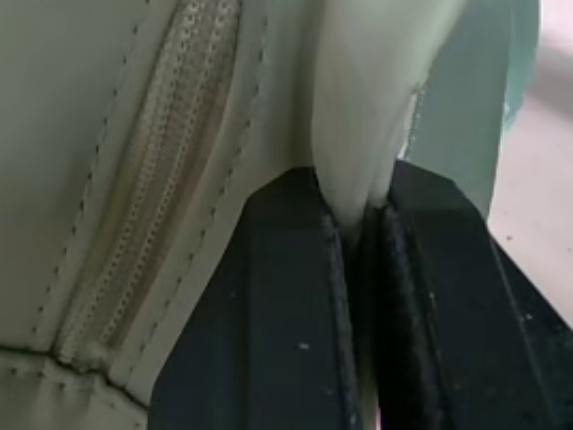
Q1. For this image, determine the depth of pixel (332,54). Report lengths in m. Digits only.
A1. 0.086

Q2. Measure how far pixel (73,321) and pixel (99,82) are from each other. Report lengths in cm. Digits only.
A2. 3.1

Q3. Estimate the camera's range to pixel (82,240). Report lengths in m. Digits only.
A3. 0.103

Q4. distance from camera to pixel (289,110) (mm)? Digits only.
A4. 93

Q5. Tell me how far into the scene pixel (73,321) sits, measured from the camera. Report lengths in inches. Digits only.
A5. 4.2

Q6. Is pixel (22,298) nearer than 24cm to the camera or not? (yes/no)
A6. Yes.

